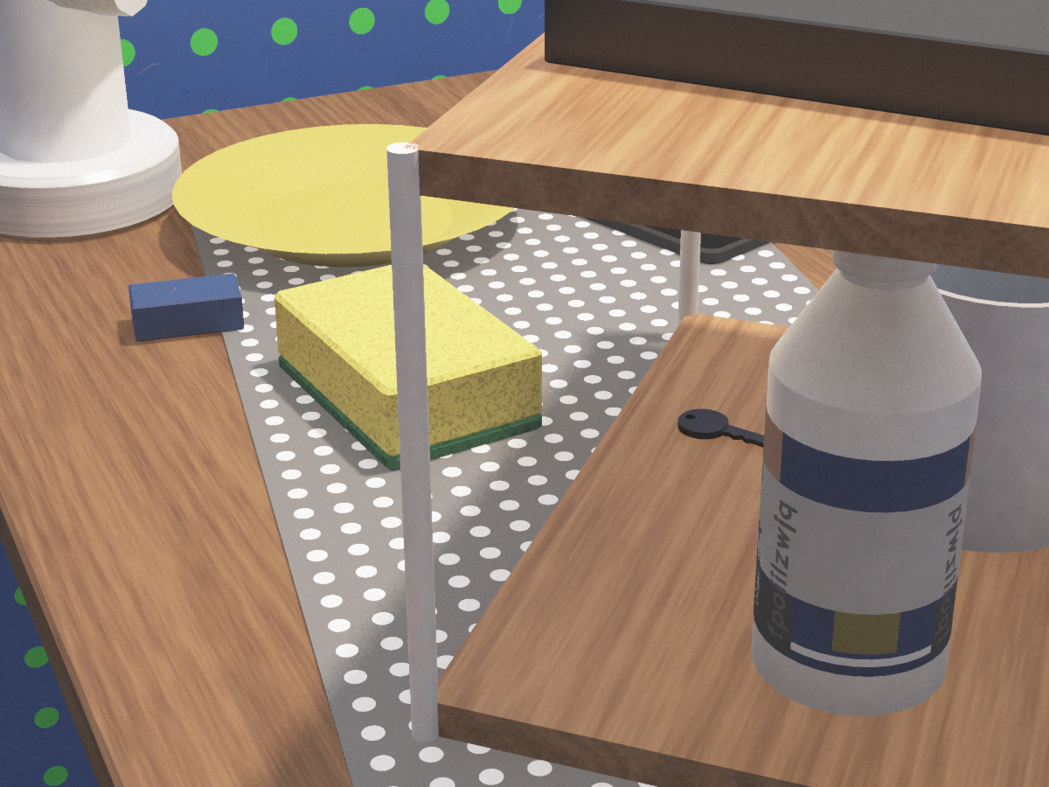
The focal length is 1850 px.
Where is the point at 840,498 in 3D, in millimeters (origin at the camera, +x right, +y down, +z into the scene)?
(92, 31, 540)

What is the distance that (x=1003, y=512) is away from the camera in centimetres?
64.8

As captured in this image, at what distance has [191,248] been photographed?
3.084ft

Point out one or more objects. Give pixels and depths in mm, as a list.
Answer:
- bottle (864, 491): 536 mm
- key (714, 427): 733 mm

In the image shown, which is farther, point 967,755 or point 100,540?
point 100,540

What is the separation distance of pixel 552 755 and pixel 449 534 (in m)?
0.139

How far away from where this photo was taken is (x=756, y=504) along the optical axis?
68.6cm

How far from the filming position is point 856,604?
1.819 ft

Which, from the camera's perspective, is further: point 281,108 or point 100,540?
point 281,108

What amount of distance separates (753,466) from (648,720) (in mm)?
165

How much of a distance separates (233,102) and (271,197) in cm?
23.9

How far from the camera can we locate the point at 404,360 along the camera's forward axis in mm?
522

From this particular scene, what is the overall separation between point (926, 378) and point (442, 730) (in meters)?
0.188

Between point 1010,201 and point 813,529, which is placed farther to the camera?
point 813,529

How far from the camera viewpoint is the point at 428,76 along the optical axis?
4.115ft

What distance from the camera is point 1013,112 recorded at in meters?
0.502

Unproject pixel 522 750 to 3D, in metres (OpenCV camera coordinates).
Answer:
(-0.001, 0.112, 0.577)

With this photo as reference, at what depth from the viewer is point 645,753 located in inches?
22.04
